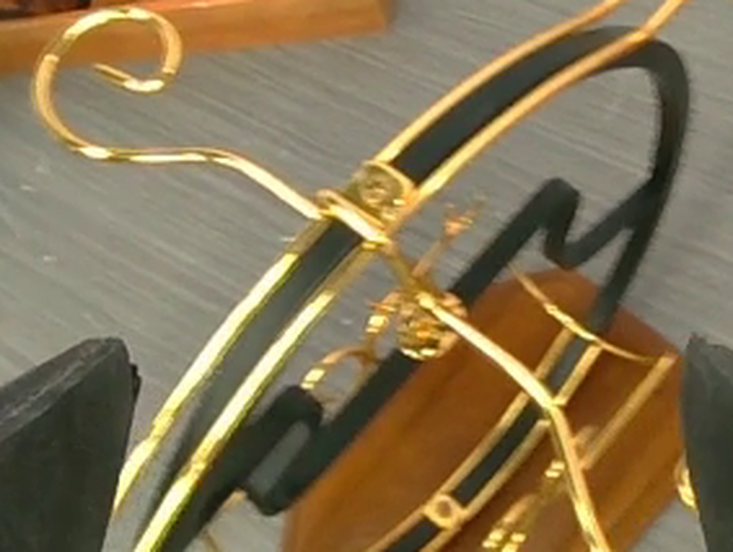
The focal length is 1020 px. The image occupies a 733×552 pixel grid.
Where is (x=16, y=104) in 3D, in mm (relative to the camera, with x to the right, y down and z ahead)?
(-228, -112, 674)

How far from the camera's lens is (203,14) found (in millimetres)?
609

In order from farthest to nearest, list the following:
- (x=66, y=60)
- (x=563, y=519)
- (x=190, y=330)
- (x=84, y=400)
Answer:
(x=66, y=60) > (x=190, y=330) > (x=563, y=519) > (x=84, y=400)

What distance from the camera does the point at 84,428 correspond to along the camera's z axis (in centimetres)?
13.2

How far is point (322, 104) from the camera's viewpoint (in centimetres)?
61.0

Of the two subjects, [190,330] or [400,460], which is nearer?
[400,460]

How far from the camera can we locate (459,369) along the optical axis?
507 millimetres

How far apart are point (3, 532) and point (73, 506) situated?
0.022m

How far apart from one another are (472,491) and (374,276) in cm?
14.1

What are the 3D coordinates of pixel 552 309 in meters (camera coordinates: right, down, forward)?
(0.087, 0.016, 0.473)

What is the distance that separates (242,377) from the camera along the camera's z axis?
236mm

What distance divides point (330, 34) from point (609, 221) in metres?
0.271

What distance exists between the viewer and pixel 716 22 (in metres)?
0.561

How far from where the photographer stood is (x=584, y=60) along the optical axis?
0.267 meters

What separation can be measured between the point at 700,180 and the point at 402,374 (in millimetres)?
279

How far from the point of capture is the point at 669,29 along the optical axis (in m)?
0.566

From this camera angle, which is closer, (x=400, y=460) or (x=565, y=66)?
(x=565, y=66)

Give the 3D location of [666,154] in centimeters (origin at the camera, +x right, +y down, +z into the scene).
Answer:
(11.8, -4.8, 39.1)

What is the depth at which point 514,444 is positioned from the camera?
0.472 meters

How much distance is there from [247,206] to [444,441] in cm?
19.0

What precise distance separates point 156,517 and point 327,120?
393 millimetres

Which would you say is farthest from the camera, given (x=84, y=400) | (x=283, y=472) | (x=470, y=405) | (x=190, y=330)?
(x=190, y=330)

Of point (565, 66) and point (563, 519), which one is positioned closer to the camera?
point (565, 66)
